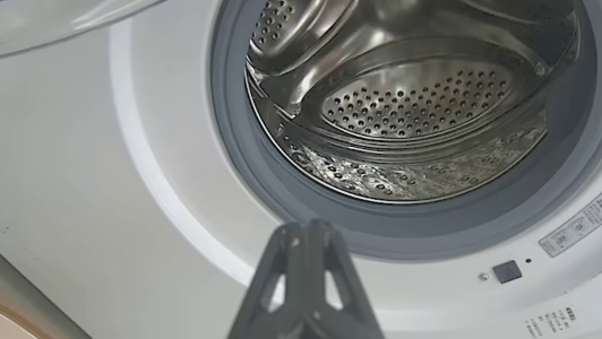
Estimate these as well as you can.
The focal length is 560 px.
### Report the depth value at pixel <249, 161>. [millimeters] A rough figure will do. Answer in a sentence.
The camera is 515 mm from pixel <249, 161>.

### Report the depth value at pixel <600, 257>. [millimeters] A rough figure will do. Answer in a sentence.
The camera is 507 mm from pixel <600, 257>.

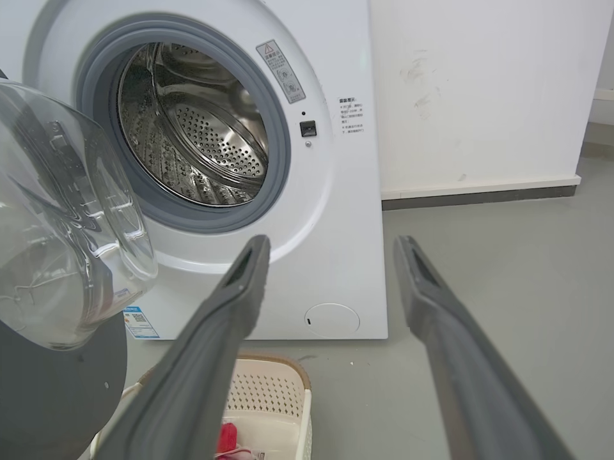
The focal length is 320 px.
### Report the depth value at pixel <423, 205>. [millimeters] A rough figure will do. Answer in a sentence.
The camera is 1118 mm from pixel <423, 205>.

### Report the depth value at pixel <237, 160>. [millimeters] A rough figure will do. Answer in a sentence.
The camera is 914 mm from pixel <237, 160>.

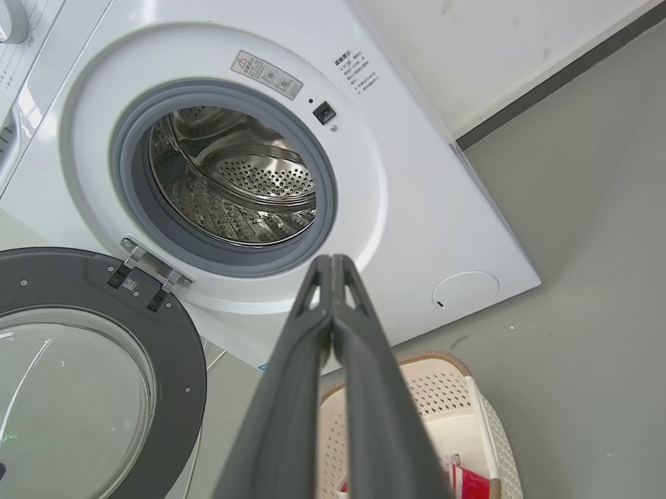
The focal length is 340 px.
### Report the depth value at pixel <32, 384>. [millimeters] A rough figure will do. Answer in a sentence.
The camera is 459 mm from pixel <32, 384>.

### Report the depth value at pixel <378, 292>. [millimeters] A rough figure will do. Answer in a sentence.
The camera is 613 mm from pixel <378, 292>.

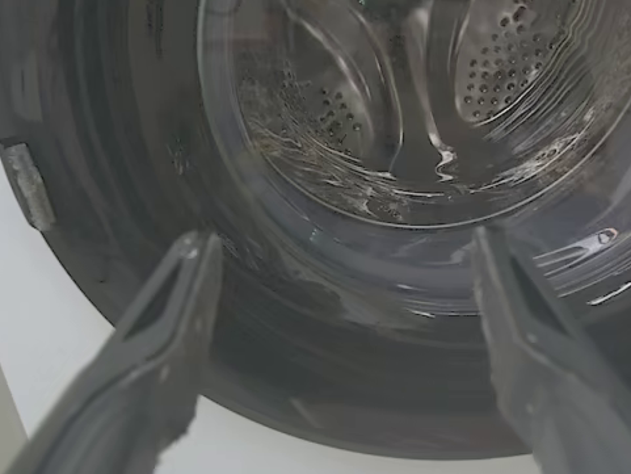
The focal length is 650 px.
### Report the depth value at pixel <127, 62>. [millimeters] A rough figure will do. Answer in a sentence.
The camera is 313 mm from pixel <127, 62>.

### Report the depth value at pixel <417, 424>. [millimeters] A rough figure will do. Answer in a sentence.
The camera is 413 mm from pixel <417, 424>.

